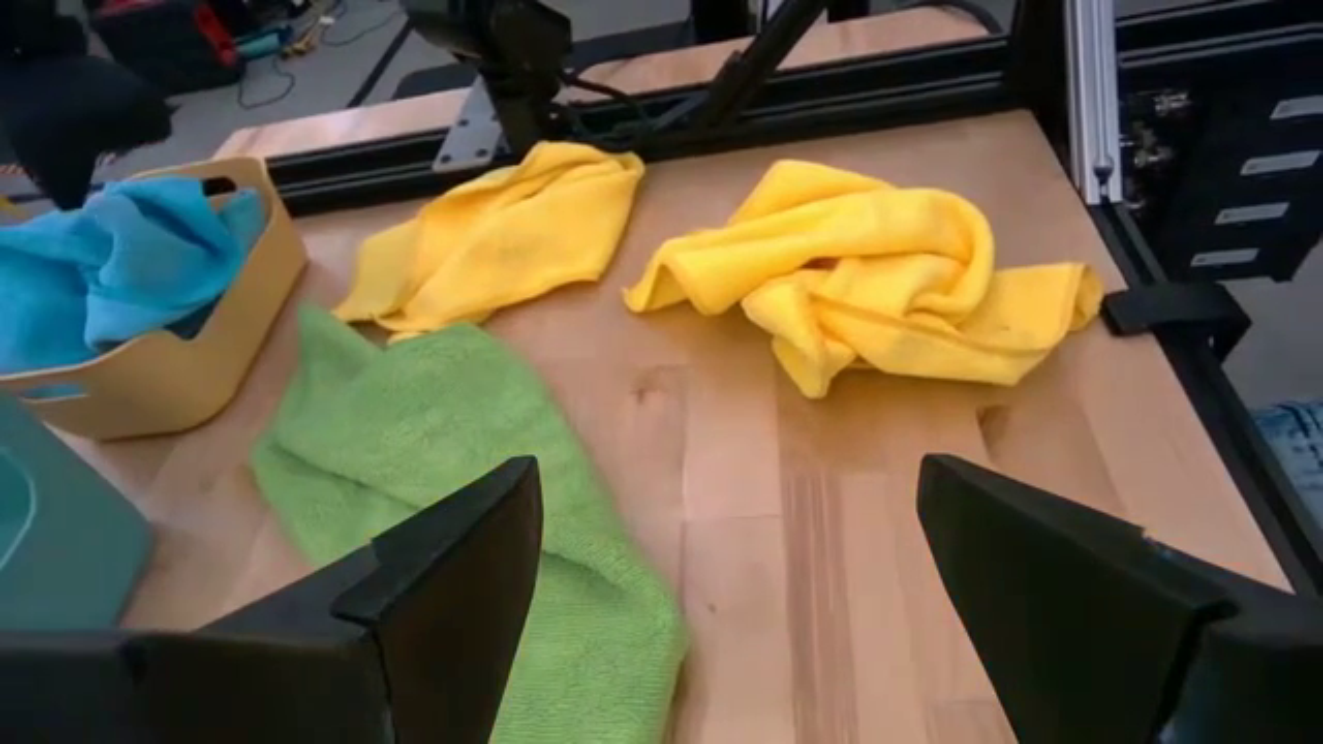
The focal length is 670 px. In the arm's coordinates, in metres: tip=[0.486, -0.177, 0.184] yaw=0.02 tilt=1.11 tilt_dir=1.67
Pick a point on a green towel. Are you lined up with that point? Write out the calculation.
Green towel: at (406, 416)
Going straight down, the gripper lands: below the picture
Offset right in the picture ≈ -0.184 m
Offset up in the picture ≈ 0.177 m
Picture right, in the arm's axes = (cos(yaw), sin(yaw)) = (cos(0.02), sin(0.02)) = (1.000, 0.020)
Picture up, in the arm's axes = (-sin(yaw), cos(yaw)) = (-0.020, 1.000)
Move = offset right * picture right + offset up * picture up = -0.184 * (1.000, 0.020) + 0.177 * (-0.020, 1.000) = (-0.188, 0.173) m
Target = tip + move = (0.486, -0.177) + (-0.188, 0.173) = (0.298, -0.004) m
Length of the move = sqrt((-0.188)^2 + 0.173^2) = 0.255 m
Lined up (within 0.02 m)? 0.255 >= 0.02, so no
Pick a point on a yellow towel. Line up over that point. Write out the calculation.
Yellow towel: at (848, 257)
Going straight down, the gripper lands: below the picture
Offset right in the picture ≈ 0.062 m
Offset up in the picture ≈ 0.218 m
Picture right, in the arm's axes = (cos(yaw), sin(yaw)) = (cos(0.02), sin(0.02)) = (1.000, 0.020)
Picture up, in the arm's axes = (-sin(yaw), cos(yaw)) = (-0.020, 1.000)
Move = offset right * picture right + offset up * picture up = 0.062 * (1.000, 0.020) + 0.218 * (-0.020, 1.000) = (0.058, 0.219) m
Target = tip + move = (0.486, -0.177) + (0.058, 0.219) = (0.544, 0.042) m
Length of the move = sqrt(0.058^2 + 0.219^2) = 0.227 m
Lined up to begin with (within 0.02 m)? 0.227 >= 0.02, so no
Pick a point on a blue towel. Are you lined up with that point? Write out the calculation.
Blue towel: at (120, 267)
Going straight down, the gripper lands: below the picture
Offset right in the picture ≈ -0.347 m
Offset up in the picture ≈ 0.248 m
Picture right, in the arm's axes = (cos(yaw), sin(yaw)) = (cos(0.02), sin(0.02)) = (1.000, 0.020)
Picture up, in the arm's axes = (-sin(yaw), cos(yaw)) = (-0.020, 1.000)
Move = offset right * picture right + offset up * picture up = -0.347 * (1.000, 0.020) + 0.248 * (-0.020, 1.000) = (-0.352, 0.241) m
Target = tip + move = (0.486, -0.177) + (-0.352, 0.241) = (0.134, 0.064) m
Length of the move = sqrt((-0.352)^2 + 0.241^2) = 0.427 m
Lined up (within 0.02 m)? 0.427 >= 0.02, so no
